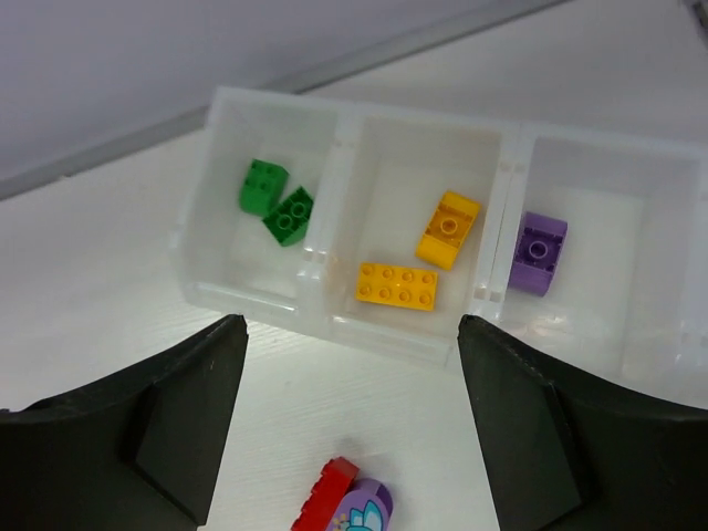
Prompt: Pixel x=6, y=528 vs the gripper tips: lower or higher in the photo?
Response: Lower

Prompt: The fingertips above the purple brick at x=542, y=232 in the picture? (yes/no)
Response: No

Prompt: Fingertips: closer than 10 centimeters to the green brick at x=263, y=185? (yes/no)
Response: No

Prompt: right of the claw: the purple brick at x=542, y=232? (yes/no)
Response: Yes

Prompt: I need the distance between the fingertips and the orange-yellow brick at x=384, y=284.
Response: About 20.6 centimeters

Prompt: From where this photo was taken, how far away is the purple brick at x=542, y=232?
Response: About 33.2 centimeters

